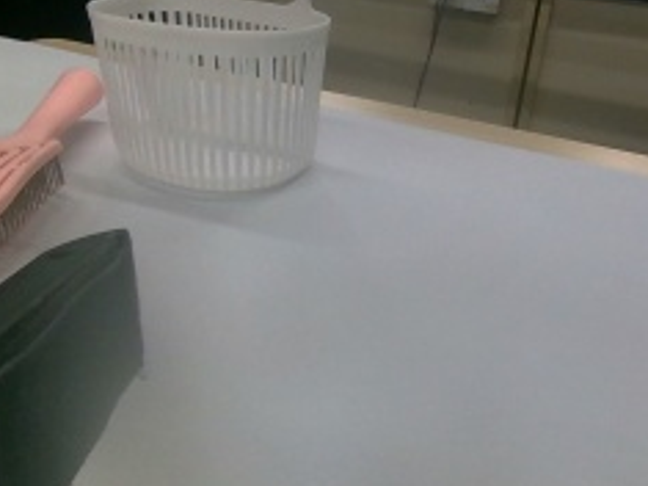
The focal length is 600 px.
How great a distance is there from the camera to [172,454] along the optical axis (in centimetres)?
19.7

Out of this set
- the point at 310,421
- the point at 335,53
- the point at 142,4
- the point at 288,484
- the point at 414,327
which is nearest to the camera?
the point at 288,484

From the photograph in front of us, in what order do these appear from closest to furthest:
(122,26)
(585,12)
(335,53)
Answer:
(122,26)
(585,12)
(335,53)

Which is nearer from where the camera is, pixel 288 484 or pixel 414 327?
pixel 288 484

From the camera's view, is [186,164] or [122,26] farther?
[186,164]

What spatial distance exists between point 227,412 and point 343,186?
18.1cm

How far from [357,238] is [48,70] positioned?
378mm

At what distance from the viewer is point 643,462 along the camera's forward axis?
0.193 meters

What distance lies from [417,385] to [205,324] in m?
0.089

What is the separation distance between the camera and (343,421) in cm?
20.8

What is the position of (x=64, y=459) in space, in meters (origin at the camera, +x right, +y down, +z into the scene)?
(-0.030, 0.025, 0.073)

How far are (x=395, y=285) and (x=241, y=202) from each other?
0.109 metres

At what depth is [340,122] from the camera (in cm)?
44.9

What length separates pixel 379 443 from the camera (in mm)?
201

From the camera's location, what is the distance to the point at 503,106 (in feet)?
4.913

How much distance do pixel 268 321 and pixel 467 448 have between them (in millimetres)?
96

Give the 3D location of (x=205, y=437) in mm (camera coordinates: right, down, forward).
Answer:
(-38, 63, 203)

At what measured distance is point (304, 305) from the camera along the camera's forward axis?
0.263m

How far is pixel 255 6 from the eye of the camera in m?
0.370

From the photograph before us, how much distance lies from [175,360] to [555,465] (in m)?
0.140

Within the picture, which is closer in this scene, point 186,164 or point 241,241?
point 241,241

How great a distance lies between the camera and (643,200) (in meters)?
0.357

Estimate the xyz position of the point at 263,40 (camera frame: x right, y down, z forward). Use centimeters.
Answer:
(-3.0, -10.2, 29.8)
